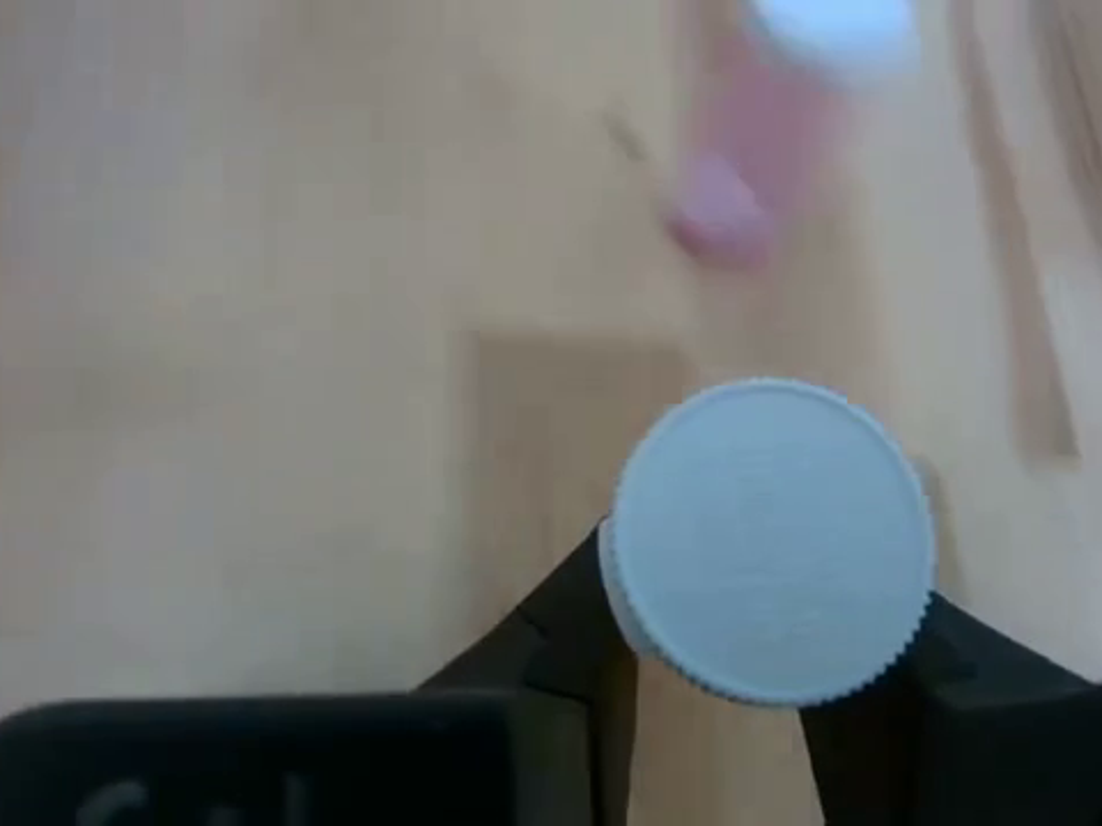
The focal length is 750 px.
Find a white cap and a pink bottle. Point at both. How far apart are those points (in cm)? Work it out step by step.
White cap: pixel (767, 531), depth ≈ 5.8 cm
Pink bottle: pixel (813, 47), depth ≈ 10.8 cm
Gap in the image plane ≈ 6.5 cm
Depth gap = 10.8 - 5.8 = 5.0 cm
Straight-line distance = √(gap in the image plane² + depth gap²) = √(6.5² + 5.0²) = 8.2 cm
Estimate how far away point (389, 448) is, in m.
0.140
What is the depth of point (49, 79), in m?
0.150
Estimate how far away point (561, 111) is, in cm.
17.0
